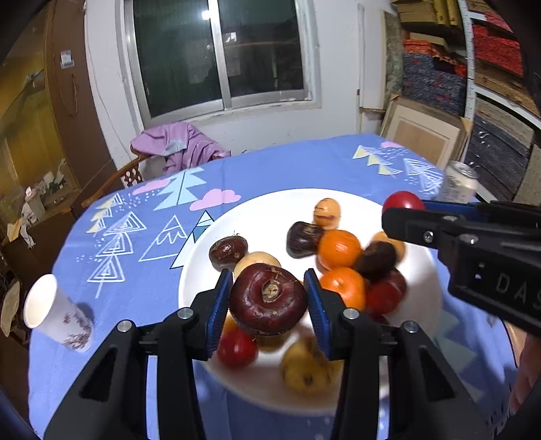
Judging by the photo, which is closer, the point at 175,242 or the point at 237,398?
the point at 237,398

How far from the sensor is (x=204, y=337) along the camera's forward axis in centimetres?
6.7

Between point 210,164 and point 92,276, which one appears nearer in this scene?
point 92,276

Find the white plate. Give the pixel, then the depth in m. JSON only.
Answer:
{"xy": [198, 259], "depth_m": 0.205}

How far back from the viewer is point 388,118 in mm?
1133

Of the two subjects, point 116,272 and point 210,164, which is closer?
point 116,272

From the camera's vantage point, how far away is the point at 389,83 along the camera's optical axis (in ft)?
3.45

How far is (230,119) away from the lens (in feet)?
3.66

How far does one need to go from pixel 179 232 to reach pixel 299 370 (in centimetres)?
25.1

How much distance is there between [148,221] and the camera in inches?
12.59

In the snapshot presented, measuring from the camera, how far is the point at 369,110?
3.838 feet

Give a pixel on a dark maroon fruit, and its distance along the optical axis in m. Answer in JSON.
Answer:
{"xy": [268, 300], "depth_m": 0.101}

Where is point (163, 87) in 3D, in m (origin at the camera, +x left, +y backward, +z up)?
(0.661, -0.989, 0.859)

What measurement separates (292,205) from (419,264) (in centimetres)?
17.5

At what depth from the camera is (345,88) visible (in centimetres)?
109.6

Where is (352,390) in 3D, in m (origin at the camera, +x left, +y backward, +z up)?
(-0.024, -0.040, -0.046)

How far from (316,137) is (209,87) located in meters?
0.78

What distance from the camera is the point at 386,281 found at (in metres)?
0.14

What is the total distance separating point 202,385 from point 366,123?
1.61m
